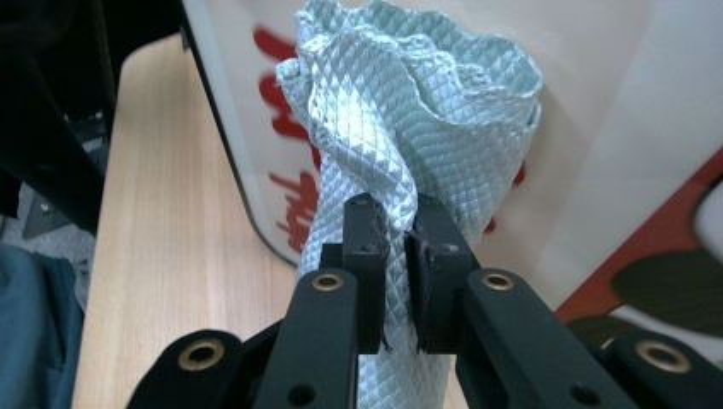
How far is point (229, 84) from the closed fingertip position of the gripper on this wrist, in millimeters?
81

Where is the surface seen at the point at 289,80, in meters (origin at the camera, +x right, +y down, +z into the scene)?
(-0.016, -0.028, 0.084)

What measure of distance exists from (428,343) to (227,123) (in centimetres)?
12.1

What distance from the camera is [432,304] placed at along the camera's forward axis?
0.074m

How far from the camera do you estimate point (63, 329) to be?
24.4cm

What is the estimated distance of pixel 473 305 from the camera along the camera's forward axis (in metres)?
0.066

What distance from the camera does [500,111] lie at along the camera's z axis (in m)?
0.068

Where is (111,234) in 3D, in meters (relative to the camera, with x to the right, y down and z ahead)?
(-0.169, 0.020, 0.251)

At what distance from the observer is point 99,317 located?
0.220m

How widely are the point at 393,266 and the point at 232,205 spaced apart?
0.183 meters

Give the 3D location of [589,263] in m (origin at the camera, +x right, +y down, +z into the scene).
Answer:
(0.061, 0.016, 0.098)

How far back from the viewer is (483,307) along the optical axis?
0.062 m

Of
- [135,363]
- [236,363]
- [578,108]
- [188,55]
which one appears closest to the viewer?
[236,363]

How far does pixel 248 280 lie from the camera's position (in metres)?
0.212

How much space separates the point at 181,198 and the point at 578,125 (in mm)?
245

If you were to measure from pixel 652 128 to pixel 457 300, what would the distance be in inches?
2.00

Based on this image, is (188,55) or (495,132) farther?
(188,55)

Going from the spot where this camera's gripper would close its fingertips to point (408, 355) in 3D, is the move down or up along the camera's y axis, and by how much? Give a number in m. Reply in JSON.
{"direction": "down", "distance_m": 0.028}

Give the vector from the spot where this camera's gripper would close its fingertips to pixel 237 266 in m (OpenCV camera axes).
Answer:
(-0.080, 0.030, 0.106)

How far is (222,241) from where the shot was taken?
23.0 centimetres

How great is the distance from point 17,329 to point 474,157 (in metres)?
0.291

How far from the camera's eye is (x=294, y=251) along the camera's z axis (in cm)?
19.3

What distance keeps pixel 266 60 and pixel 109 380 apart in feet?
0.632

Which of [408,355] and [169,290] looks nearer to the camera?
[408,355]

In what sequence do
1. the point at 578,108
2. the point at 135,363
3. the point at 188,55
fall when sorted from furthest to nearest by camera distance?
the point at 188,55 → the point at 135,363 → the point at 578,108

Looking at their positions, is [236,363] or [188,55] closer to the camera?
[236,363]

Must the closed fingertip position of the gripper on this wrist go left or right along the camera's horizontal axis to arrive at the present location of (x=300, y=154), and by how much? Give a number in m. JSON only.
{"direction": "left", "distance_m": 0.031}
